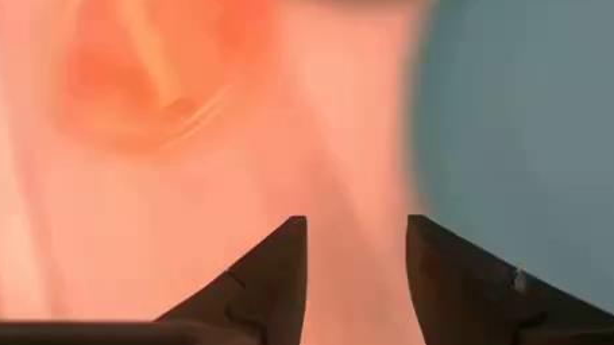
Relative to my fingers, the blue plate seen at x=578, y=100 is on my right.
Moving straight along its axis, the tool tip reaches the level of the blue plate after eleven centimetres.
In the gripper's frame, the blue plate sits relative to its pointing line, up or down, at one centimetre up.
